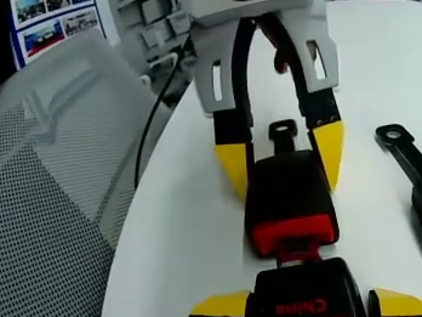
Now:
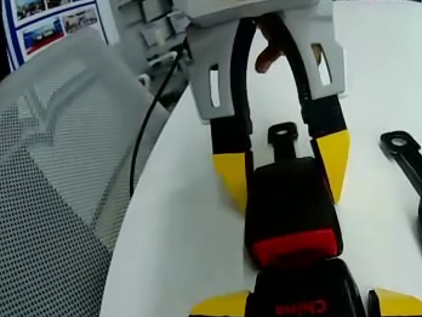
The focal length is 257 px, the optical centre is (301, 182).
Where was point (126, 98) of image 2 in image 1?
[129, 98]
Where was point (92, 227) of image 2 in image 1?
[96, 225]
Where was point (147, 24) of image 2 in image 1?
[147, 26]
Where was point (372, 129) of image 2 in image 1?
[368, 123]
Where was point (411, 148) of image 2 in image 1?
[405, 140]
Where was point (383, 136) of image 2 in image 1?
[379, 129]
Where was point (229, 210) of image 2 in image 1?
[230, 200]
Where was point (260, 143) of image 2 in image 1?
[260, 138]
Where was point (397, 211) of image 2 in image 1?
[391, 199]
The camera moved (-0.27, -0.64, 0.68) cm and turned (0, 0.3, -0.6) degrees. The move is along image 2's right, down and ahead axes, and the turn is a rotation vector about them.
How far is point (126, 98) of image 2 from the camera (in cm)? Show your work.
In image 1: (129, 98)
Lens distortion: too large to triangulate
Depth ≈ 27.7 cm
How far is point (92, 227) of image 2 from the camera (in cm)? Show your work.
In image 1: (96, 225)
Lens distortion: too large to triangulate
Depth ≈ 18.3 cm
